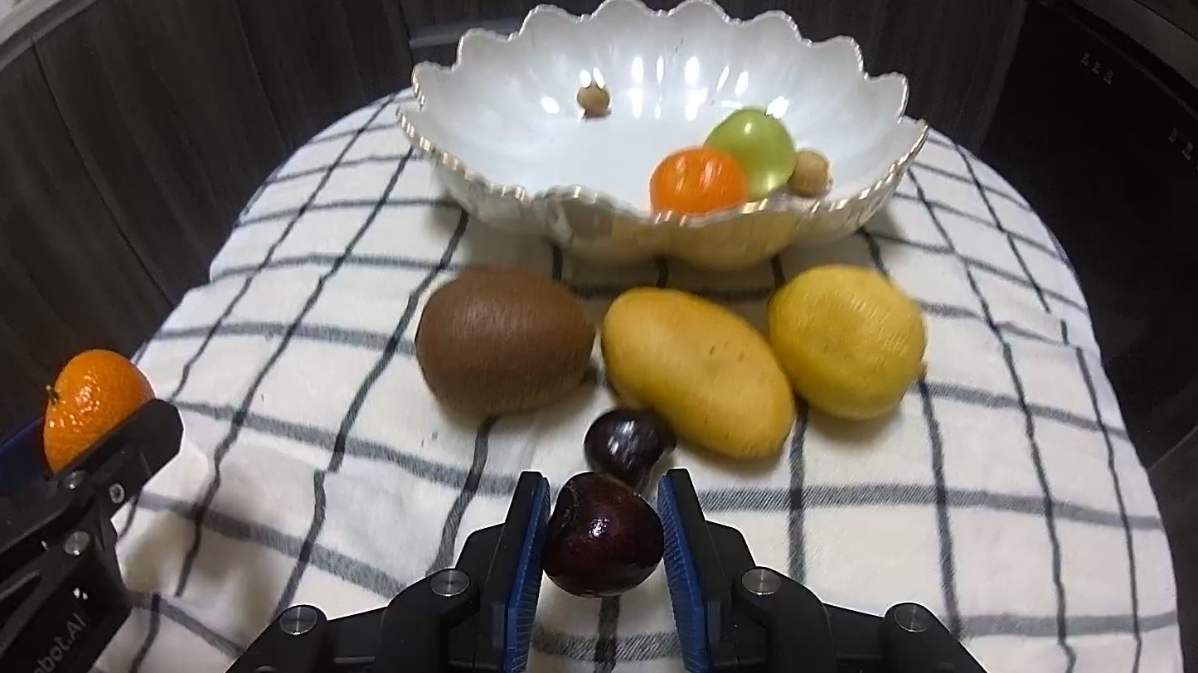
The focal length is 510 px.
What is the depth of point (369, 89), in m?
0.80
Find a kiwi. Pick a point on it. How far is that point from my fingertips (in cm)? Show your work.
Where the fingertips would meet: pixel (605, 491), depth ≈ 12.9 cm
Kiwi: pixel (504, 339), depth ≈ 16.3 cm
Ahead = object depth - fingertip depth = 16.3 - 12.9 = 3.4 cm
Right of the fingertips ≈ -3.2 cm
Down from the fingertips ≈ -4.0 cm
Straight-line distance = √(ahead² + right² + down²) = √(3.4² + (-3.2)² + (-4.0)²) = 6.1 cm
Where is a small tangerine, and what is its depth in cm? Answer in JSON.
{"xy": [695, 181], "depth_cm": 21.4}
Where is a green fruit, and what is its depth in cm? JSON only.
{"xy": [751, 150], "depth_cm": 22.9}
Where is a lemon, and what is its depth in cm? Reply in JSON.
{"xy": [846, 341], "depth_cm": 15.7}
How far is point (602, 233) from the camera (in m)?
0.18
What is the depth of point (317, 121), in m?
0.86
